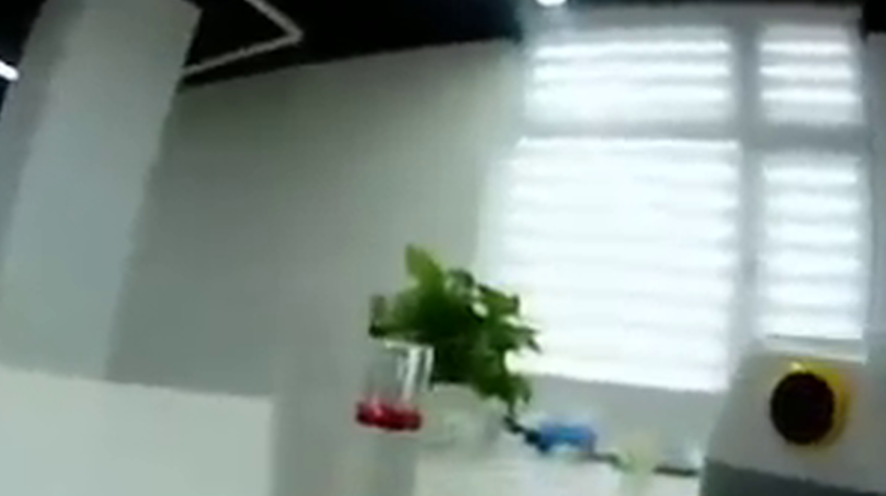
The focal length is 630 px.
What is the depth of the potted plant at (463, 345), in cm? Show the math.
Physical span ≈ 39.0 cm
Edges: (408, 251), (509, 423)
Apparent span = sqrt((509 - 408)^2 + (423 - 251)^2) = 199 px
Distance from the camera = focal length * physical span / apparent span = 630 * 39.0 / 199 = 123.5 cm
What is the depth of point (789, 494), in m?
0.174
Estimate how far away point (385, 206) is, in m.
2.992
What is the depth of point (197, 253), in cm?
333.7
